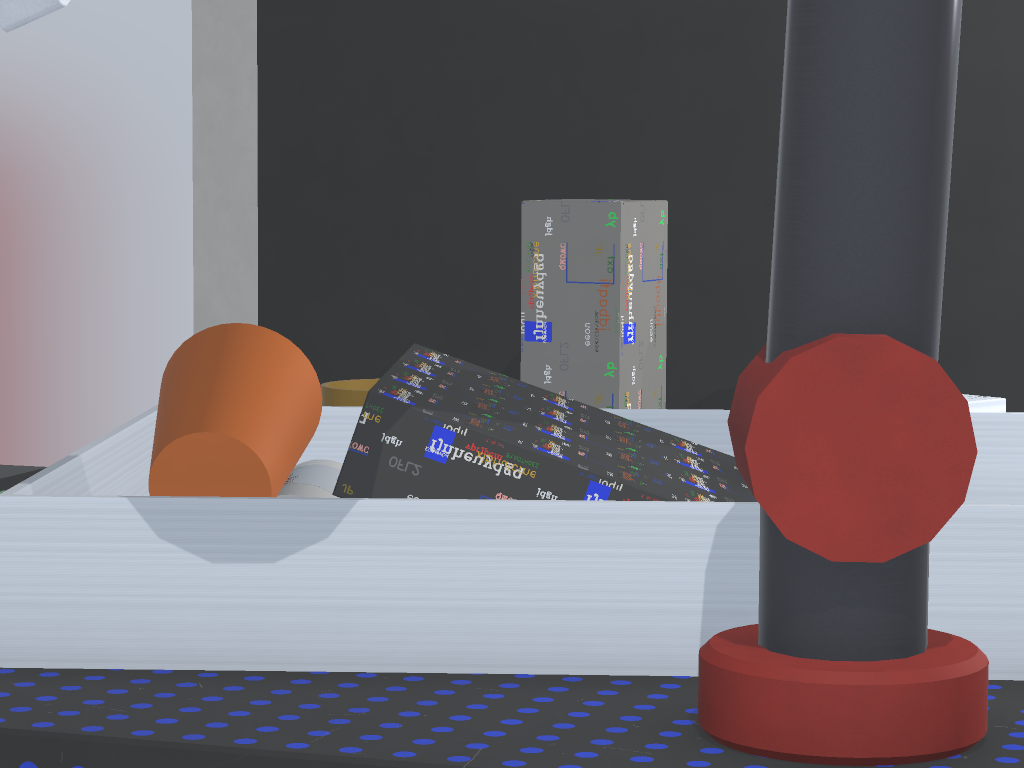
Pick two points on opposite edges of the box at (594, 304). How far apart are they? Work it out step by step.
True span ≈ 9.9 cm
Edge pixels: (521, 304), (666, 304)
Span in the image = 666 - 521 = 145 px
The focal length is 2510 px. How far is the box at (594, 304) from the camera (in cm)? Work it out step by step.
Distance from the camera = focal length · true span / span in the image = 2510 · 9.9 / 145 = 171.4 cm
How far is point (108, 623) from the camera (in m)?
1.08
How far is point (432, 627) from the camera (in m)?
1.08
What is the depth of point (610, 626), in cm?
107.8
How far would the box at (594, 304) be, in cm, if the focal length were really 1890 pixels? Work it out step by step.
Distance from the camera = focal length · true span / span in the image = 1890 · 9.9 / 145 = 129.0 cm
